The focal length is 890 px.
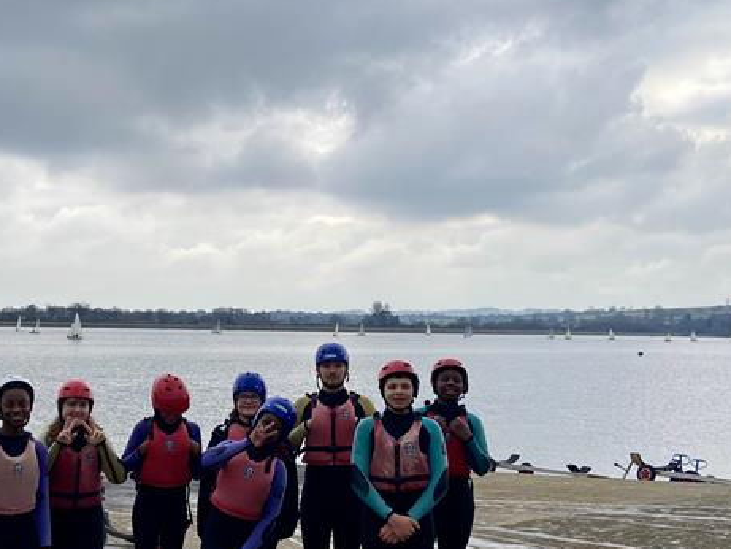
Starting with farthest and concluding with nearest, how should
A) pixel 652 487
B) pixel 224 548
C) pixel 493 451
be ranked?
pixel 493 451 > pixel 652 487 > pixel 224 548

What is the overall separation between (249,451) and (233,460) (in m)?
0.12

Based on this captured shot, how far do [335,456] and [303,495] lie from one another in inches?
16.8

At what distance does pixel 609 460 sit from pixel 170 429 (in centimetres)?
3052

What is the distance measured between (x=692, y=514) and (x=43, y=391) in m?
51.7

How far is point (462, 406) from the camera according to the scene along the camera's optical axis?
6.56 m

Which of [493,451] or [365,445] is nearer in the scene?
[365,445]

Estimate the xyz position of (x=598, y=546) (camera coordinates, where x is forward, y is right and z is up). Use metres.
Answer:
(9.96, 2.56, -3.03)

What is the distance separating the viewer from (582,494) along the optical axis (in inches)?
621

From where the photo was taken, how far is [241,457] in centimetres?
543

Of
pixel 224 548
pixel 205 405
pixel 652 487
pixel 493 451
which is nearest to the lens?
pixel 224 548

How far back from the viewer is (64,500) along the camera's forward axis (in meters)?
5.40

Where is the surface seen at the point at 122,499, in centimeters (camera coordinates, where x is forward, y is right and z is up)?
(1461, -415, -386)

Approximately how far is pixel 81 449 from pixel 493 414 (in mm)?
45548

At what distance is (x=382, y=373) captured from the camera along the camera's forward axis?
18.4ft

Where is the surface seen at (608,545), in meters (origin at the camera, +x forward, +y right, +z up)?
(10.02, 2.68, -3.03)

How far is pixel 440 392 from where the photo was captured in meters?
6.51

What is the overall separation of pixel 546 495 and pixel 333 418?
1034cm

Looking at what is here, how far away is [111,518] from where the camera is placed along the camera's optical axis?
11936mm

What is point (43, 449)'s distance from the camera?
17.0 feet

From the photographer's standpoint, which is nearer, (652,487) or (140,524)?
(140,524)

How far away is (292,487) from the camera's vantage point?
5.64 metres

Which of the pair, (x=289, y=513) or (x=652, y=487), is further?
(x=652, y=487)
